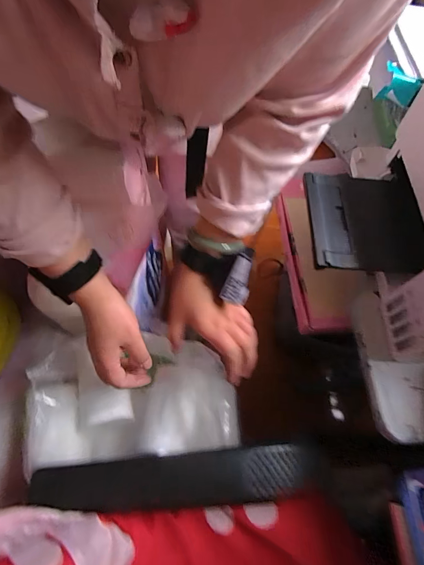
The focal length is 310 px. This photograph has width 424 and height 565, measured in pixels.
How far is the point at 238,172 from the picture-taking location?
32.4 centimetres

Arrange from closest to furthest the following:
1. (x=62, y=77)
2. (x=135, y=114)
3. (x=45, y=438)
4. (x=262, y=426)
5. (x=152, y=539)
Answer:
(x=62, y=77), (x=135, y=114), (x=152, y=539), (x=45, y=438), (x=262, y=426)

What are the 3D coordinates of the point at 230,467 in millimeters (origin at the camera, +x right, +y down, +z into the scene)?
(27, 262, 440)

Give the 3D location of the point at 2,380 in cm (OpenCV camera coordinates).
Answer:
(-35.2, 16.5, 52.1)

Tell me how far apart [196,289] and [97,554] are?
0.962ft

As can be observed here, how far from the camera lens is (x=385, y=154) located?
529mm

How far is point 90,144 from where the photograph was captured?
0.483 meters

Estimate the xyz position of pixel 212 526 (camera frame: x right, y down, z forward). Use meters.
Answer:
(0.000, 0.323, 0.410)

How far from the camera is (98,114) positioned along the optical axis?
0.849 ft

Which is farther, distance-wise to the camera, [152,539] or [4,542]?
[152,539]

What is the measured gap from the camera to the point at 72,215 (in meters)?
0.352

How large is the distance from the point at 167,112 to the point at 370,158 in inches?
16.89

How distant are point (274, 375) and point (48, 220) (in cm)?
63.5

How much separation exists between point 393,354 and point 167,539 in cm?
37.0

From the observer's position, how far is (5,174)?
0.289 meters

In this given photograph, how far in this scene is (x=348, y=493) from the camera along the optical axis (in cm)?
56.5

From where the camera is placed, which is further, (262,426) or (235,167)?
(262,426)

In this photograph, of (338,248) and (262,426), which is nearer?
(338,248)

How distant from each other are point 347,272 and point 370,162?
206mm

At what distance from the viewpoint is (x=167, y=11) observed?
186mm

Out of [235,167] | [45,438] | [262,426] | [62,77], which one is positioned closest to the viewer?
[62,77]

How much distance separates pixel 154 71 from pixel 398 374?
0.434m

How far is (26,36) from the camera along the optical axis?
18.0 centimetres
